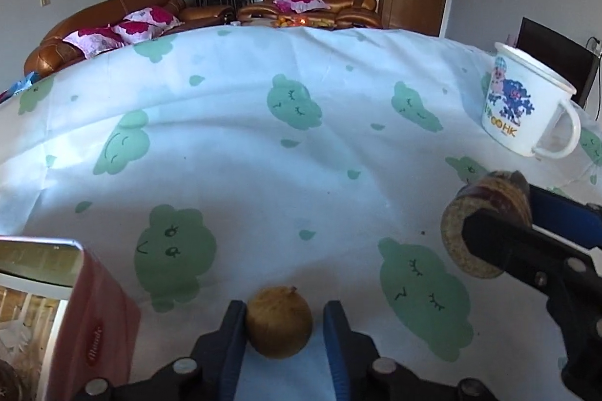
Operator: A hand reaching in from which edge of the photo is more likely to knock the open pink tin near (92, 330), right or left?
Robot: Left
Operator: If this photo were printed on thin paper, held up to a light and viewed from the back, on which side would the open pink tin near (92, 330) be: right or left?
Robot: Right
